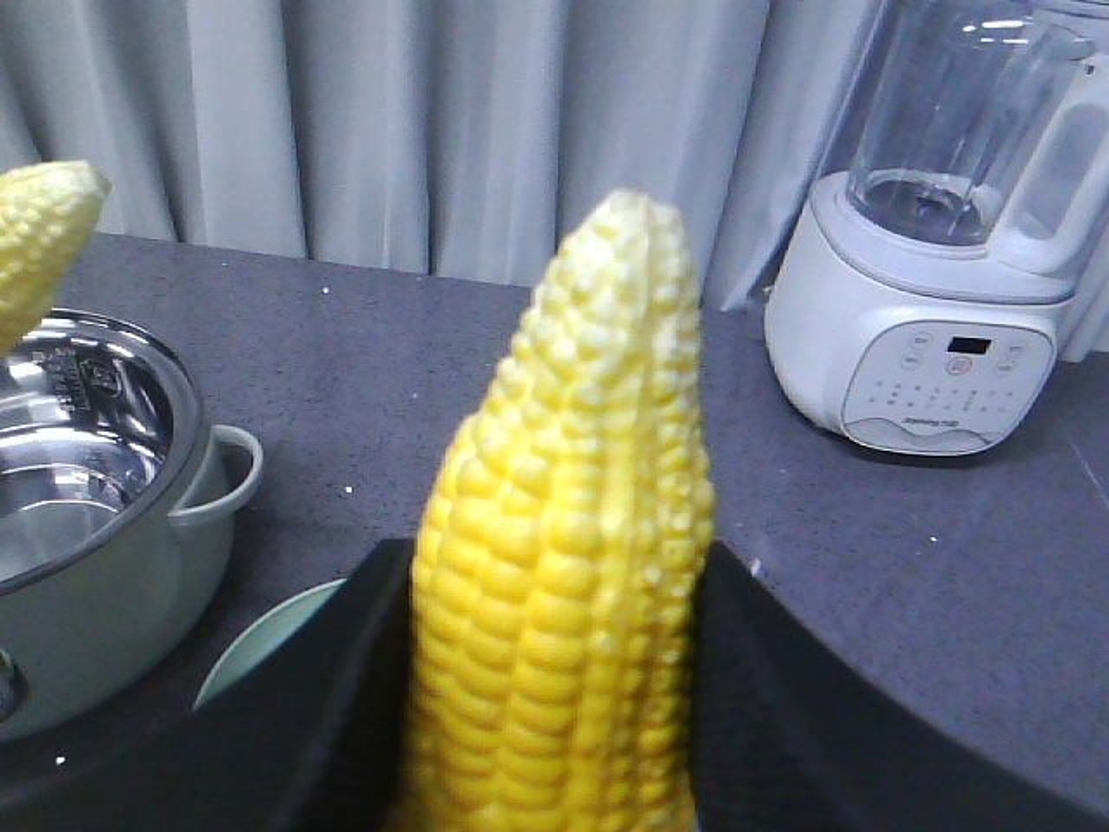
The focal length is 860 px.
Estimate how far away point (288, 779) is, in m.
0.06
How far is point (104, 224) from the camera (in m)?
0.87
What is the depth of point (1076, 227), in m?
0.65
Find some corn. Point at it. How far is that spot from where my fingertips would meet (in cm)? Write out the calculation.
Where the fingertips would meet: at (554, 601), depth ≈ 12.0 cm
Corn: at (564, 538), depth ≈ 8.4 cm
Ahead = object depth - fingertip depth = 8.4 - 12.0 = -3.6 cm
Right of the fingertips ≈ 0.1 cm
Down from the fingertips ≈ -1.5 cm
Straight-line distance = √(ahead² + right² + down²) = √((-3.6)² + 0.1² + (-1.5)²) = 3.9 cm
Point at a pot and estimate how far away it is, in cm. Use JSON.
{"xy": [75, 616], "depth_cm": 43.5}
